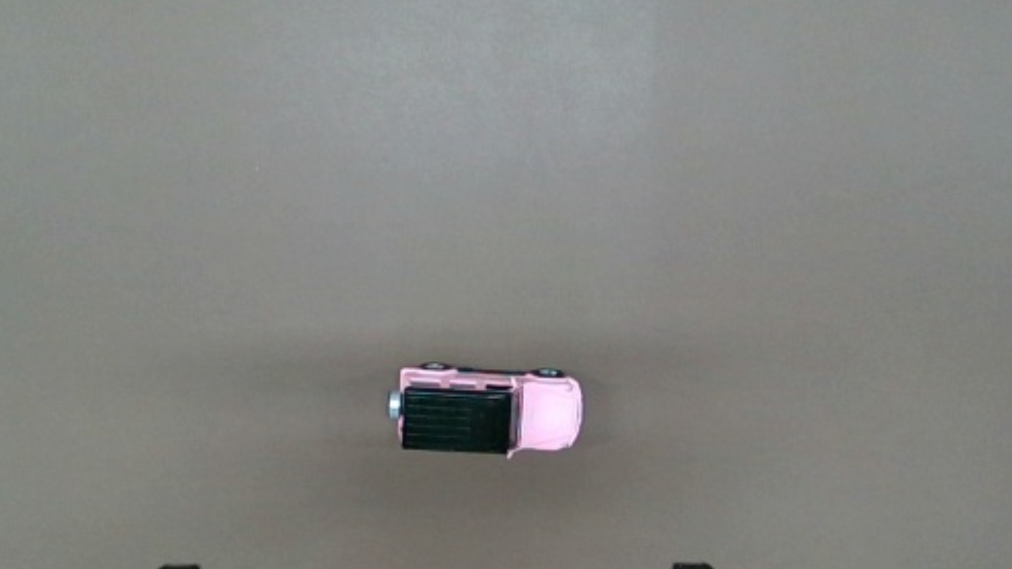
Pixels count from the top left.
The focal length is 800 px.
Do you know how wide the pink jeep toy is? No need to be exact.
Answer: Somewhere near 0.05 m.
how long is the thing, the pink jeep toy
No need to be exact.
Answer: It's about 0.13 m long.
